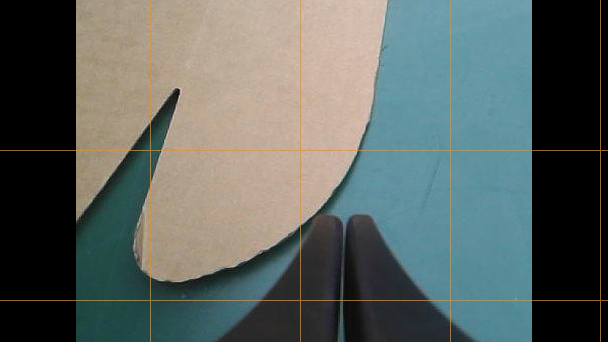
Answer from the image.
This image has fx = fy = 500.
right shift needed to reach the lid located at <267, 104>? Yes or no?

no

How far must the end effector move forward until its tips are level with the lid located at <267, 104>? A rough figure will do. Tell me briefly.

About 0.14 m.

